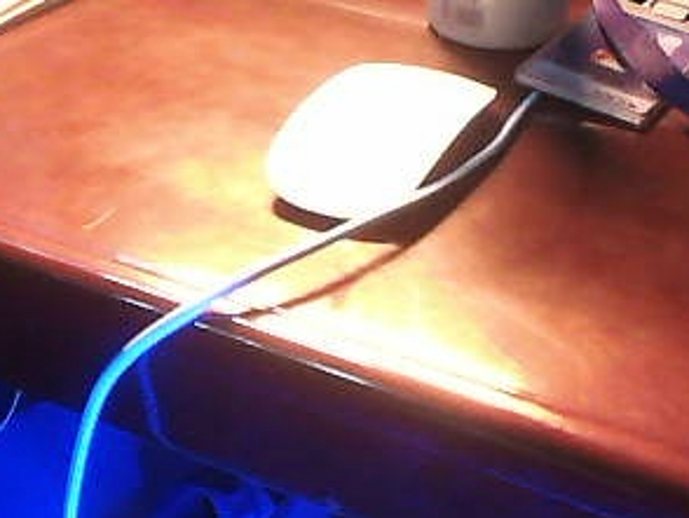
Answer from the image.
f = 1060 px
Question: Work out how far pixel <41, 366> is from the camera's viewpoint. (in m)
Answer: Maybe 0.369m.

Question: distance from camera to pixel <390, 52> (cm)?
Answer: I'd say 47.7cm.

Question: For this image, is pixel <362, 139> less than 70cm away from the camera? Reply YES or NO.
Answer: YES

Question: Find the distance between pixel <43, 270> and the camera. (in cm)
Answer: It's roughly 34.8cm from the lens.

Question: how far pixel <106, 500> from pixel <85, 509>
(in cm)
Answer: Approximately 2.6cm.

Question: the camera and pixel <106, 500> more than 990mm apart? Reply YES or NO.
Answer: YES

